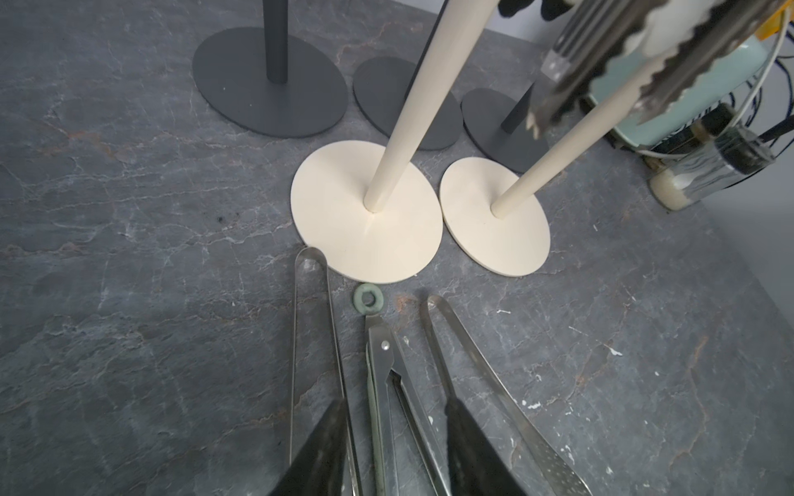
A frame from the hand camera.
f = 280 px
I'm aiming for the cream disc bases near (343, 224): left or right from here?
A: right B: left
B

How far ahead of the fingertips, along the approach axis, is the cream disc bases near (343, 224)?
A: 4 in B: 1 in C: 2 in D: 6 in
D

